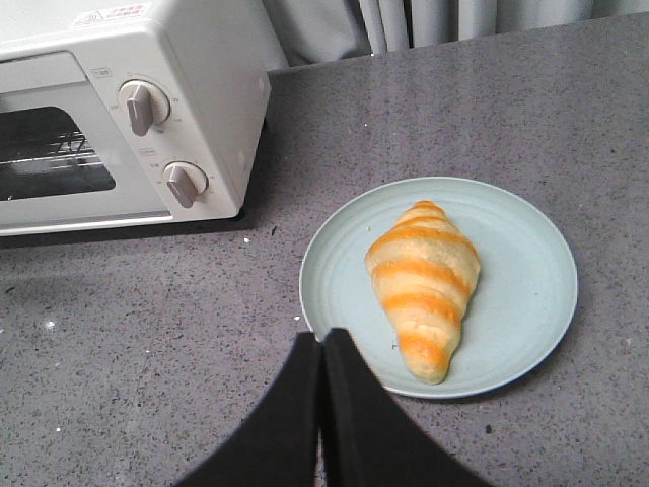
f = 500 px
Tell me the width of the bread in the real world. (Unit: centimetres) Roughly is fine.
It measures about 8 centimeters.
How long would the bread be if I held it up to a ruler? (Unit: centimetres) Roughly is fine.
I make the bread about 11 centimeters.
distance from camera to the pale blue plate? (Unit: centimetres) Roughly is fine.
The camera is 36 centimeters from the pale blue plate.
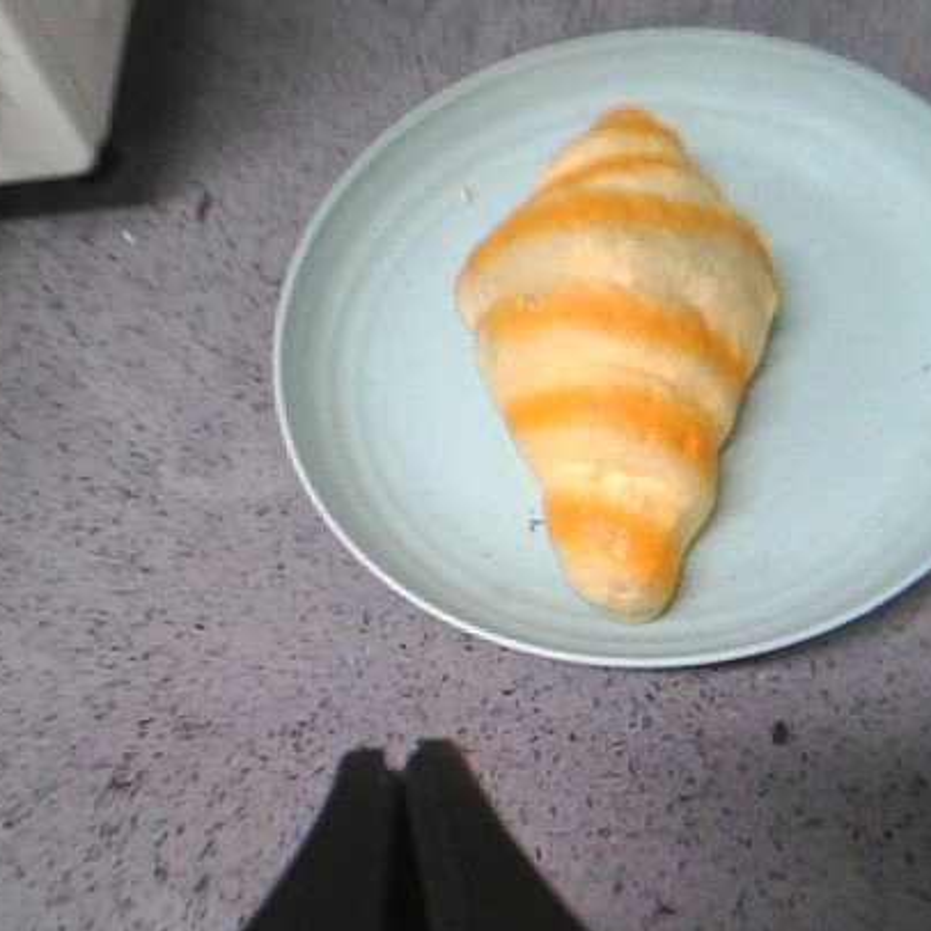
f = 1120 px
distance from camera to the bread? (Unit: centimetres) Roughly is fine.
The camera is 28 centimeters from the bread.
